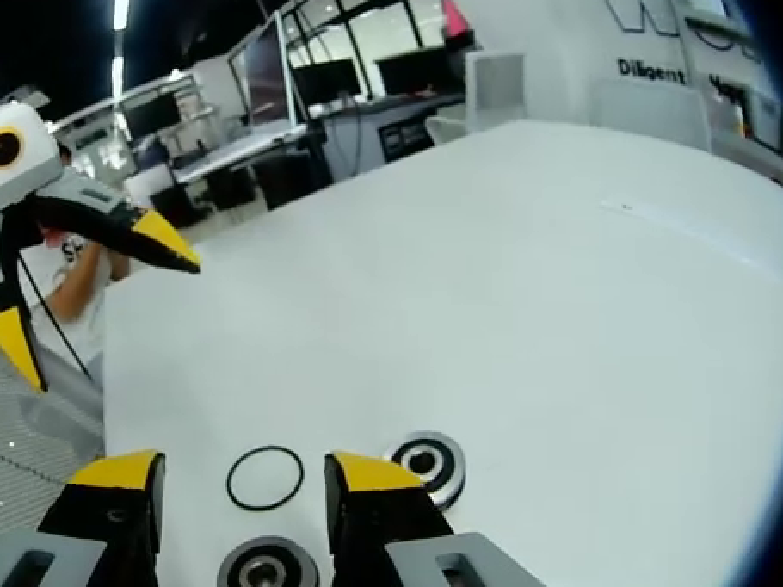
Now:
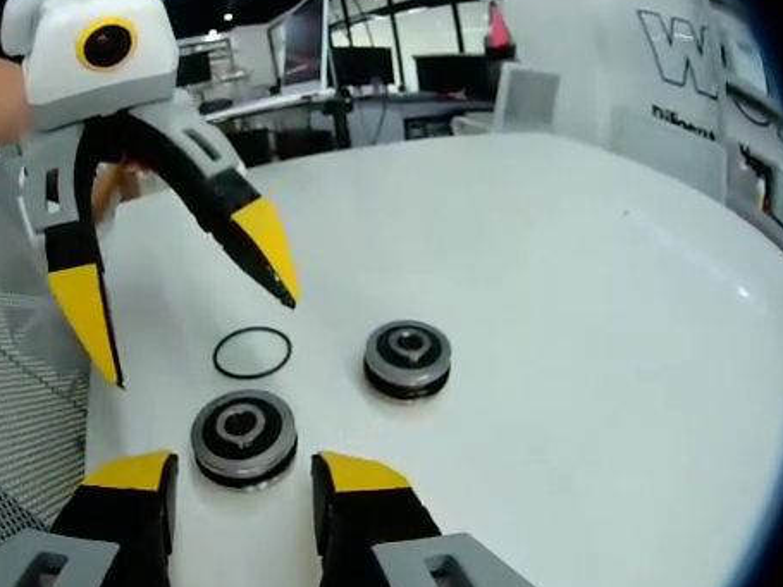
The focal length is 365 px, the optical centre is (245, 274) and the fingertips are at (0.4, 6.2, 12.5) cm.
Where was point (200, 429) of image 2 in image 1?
[225, 576]
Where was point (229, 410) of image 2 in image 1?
[251, 562]
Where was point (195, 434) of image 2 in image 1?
[221, 580]
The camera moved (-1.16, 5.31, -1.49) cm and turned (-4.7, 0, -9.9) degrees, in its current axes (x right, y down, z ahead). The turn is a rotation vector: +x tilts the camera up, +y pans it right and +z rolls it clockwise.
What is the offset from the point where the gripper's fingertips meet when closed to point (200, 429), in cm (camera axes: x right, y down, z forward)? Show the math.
In image 1: (225, 576)
Lens distortion: too large to triangulate
Depth by eye ≈ 13.7 cm
Right of the camera ≈ -1.8 cm
Down from the camera ≈ 6.3 cm
Offset = (right, down, depth) − fingertips = (-1.8, 6.3, 13.7) − (0.4, 6.2, 12.5) = (-2.2, 0.1, 1.2) cm
Between the fingers? maybe
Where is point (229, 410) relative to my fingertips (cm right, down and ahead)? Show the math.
In image 1: (251, 562)
Lens distortion: too large to triangulate
Depth by eye ≈ 14.1 cm
Right of the camera ≈ -0.6 cm
Down from the camera ≈ 5.5 cm
Offset = (right, down, depth) − fingertips = (-0.6, 5.5, 14.1) − (0.4, 6.2, 12.5) = (-1.0, -0.7, 1.6) cm
Between the fingers? no
